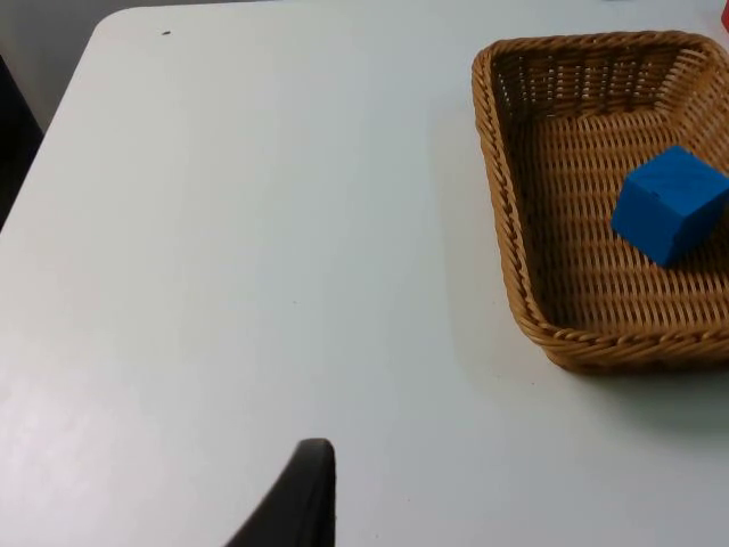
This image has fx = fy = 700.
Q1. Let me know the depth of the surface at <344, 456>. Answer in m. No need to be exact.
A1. 0.43 meters

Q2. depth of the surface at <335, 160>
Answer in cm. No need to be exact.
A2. 60 centimeters

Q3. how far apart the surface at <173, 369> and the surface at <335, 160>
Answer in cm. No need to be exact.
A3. 23 centimeters

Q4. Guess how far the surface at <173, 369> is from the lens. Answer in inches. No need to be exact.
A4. 19 inches

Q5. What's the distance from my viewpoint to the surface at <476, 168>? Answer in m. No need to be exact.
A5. 0.58 meters

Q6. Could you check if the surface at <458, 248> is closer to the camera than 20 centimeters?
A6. No

